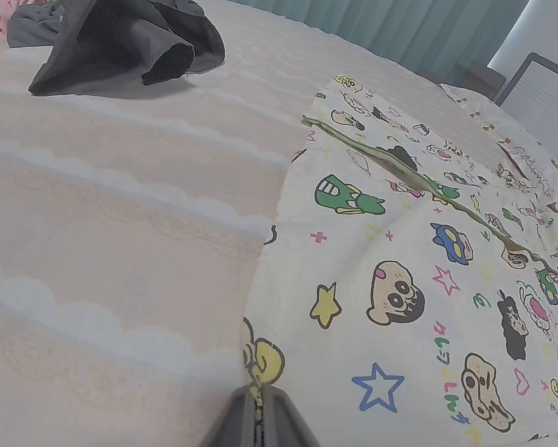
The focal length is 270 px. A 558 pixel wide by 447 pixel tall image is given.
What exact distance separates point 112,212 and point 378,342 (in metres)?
0.14

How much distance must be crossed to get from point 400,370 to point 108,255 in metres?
0.14

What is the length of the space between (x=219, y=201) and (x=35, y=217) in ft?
0.31

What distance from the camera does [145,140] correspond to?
16.8 centimetres

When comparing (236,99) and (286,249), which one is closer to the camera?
(286,249)

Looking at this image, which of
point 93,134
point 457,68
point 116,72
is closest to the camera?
point 93,134

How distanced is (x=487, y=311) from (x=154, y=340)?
0.21 meters

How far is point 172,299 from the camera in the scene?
10.3 cm

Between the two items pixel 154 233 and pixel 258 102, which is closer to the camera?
pixel 154 233

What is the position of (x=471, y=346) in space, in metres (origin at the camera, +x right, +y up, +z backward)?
(0.120, -0.072, -0.139)

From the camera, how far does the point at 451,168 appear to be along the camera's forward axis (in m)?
0.34

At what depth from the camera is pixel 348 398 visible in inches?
3.80

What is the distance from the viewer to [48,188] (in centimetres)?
11.5

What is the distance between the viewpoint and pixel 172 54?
8.74 inches

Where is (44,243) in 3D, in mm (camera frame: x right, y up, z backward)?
(-102, -7, -96)

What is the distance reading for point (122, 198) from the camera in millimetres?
127

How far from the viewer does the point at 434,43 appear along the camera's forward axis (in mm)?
1333

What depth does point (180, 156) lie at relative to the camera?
16.7 cm

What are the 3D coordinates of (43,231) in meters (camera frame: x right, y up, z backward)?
(-0.106, -0.001, -0.099)

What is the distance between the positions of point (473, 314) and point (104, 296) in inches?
8.47

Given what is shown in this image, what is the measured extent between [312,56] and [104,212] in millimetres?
565

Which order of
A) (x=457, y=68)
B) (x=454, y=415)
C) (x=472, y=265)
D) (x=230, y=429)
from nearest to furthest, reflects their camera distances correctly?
1. (x=230, y=429)
2. (x=454, y=415)
3. (x=472, y=265)
4. (x=457, y=68)

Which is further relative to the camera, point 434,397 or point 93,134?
point 93,134
